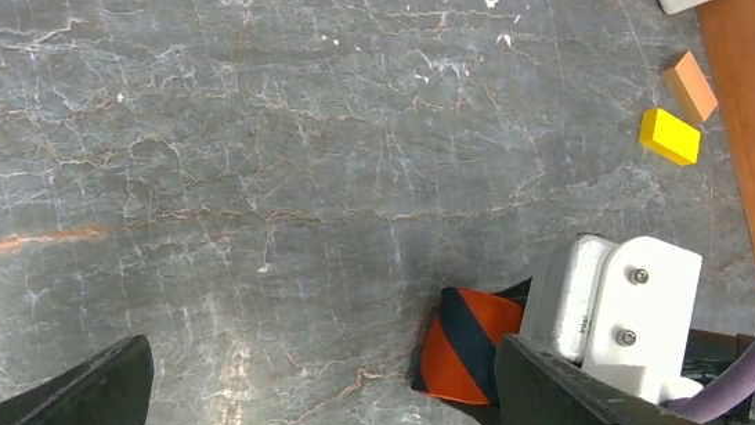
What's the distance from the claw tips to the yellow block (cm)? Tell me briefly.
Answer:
roughly 39.2 cm
